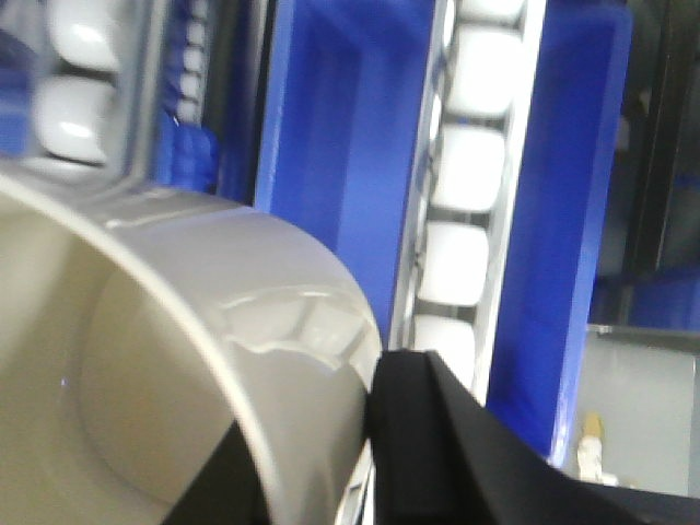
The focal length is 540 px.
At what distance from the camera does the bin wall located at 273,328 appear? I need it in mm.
90 mm.
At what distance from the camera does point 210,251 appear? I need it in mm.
94 mm.
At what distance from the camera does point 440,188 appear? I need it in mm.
209 mm.
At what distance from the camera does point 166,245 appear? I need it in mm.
85 mm.
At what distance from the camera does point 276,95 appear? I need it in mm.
544 mm.
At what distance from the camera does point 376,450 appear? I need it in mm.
91 mm.
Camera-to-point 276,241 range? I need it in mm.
116 mm.
